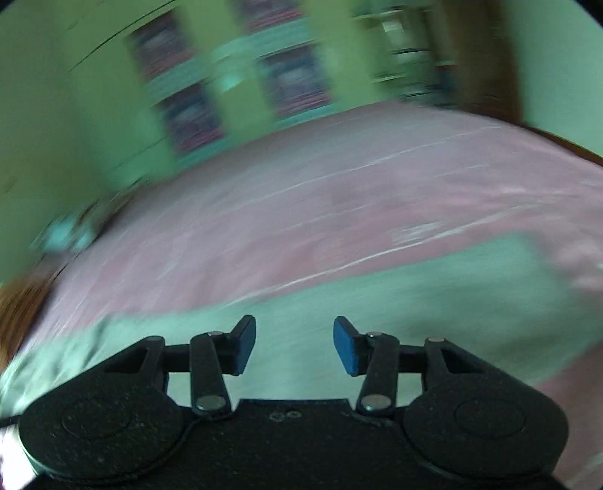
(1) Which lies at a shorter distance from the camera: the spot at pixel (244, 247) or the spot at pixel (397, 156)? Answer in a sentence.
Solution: Of the spot at pixel (244, 247) and the spot at pixel (397, 156), the shallower in depth is the spot at pixel (244, 247).
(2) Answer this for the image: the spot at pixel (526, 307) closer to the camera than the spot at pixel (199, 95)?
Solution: yes
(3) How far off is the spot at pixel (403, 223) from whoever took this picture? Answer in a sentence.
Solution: Looking through the camera, the spot at pixel (403, 223) is about 35.5 cm away.
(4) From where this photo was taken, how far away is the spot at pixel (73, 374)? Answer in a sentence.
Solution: The estimated depth of the spot at pixel (73, 374) from the camera is 31.1 cm.
